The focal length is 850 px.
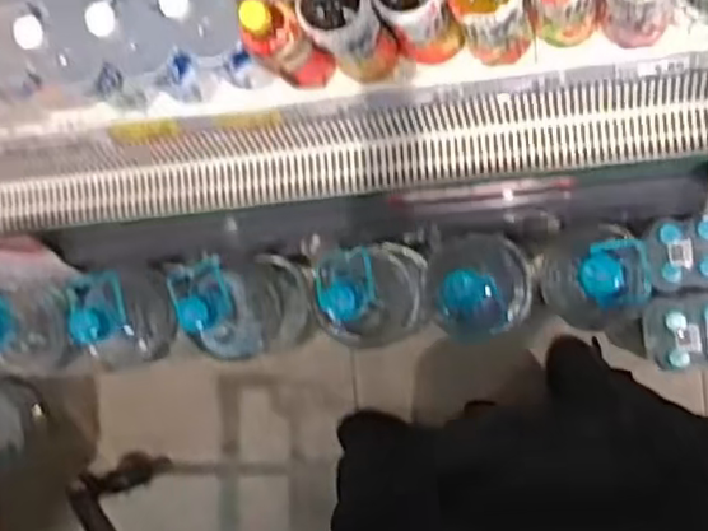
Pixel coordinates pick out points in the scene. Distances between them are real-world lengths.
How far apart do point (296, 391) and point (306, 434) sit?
0.09m

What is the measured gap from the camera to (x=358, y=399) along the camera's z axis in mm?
1612

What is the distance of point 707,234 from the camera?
1.22 m

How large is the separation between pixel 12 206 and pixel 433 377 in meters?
0.73

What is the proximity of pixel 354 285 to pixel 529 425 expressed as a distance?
0.70 meters

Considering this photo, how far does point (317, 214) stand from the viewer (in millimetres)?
1598

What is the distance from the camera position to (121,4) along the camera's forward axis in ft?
3.62

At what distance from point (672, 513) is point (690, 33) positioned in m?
0.73

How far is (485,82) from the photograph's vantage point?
1116 millimetres

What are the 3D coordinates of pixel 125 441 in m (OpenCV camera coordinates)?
(-0.434, 0.345, 1.746)

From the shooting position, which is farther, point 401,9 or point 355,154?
point 355,154

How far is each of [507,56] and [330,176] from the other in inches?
13.19

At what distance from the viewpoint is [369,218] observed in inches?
61.00

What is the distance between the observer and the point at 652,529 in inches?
19.82

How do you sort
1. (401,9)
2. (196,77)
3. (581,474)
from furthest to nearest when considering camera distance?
(196,77) > (401,9) > (581,474)

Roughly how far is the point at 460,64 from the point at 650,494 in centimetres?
72.1

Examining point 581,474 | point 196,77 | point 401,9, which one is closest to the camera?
point 581,474

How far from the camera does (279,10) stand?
3.315ft

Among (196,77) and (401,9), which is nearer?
(401,9)

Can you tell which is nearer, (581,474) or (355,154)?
(581,474)

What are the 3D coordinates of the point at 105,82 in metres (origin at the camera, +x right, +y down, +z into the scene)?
(-0.304, -0.229, 1.138)

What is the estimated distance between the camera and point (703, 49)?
104.1cm

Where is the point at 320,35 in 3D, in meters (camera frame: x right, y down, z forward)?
(-0.032, -0.259, 0.986)
